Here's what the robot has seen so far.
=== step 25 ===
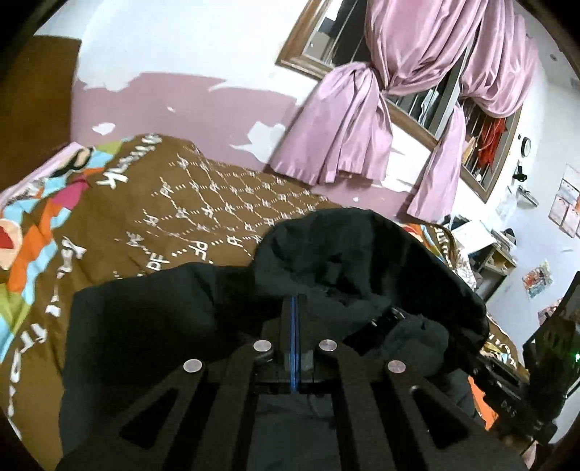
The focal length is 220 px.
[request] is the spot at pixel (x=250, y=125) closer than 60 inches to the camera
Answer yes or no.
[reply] Yes.
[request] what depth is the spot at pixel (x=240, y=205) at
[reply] 22.0 inches.
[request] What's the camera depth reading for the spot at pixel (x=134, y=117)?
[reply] 23.6 inches.
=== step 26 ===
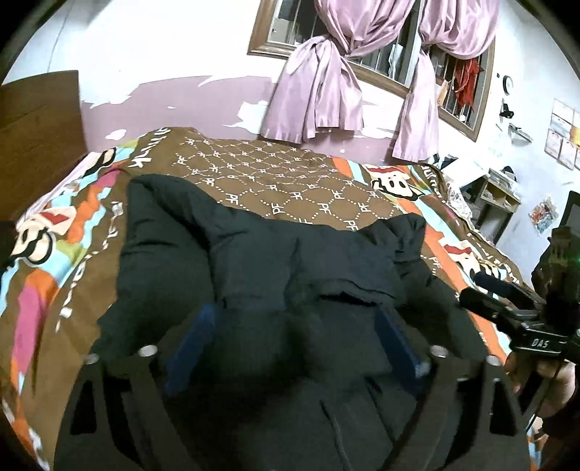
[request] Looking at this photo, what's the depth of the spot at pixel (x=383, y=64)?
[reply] 34.8 inches.
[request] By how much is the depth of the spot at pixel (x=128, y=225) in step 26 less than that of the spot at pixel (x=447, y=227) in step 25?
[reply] 37.1 inches.
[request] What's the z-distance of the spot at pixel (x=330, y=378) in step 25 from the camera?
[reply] 2.6 inches.
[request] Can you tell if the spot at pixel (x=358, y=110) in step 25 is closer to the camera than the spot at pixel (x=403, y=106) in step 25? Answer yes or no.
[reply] Yes.
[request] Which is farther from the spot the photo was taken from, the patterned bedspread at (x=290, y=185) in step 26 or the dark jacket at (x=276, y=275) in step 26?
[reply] The patterned bedspread.
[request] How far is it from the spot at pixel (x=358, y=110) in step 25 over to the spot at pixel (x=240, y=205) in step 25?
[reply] 22.9 inches.
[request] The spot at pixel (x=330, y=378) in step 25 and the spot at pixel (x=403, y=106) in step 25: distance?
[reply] 47.1 inches.
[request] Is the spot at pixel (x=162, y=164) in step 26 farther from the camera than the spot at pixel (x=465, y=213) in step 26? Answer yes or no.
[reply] No.
